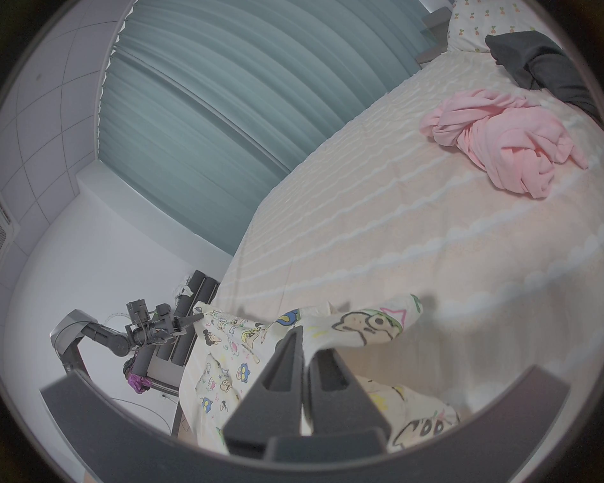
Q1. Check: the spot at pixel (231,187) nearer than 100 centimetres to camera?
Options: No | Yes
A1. No

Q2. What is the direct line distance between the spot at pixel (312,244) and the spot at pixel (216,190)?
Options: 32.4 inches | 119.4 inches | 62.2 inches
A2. 62.2 inches

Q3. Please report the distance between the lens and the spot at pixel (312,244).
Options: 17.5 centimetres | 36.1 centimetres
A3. 36.1 centimetres

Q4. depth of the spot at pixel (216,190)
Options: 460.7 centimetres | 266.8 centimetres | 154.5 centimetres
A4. 154.5 centimetres

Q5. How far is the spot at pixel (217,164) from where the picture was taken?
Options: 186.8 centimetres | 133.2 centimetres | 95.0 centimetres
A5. 133.2 centimetres

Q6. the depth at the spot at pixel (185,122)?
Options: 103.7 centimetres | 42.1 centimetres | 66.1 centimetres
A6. 103.7 centimetres

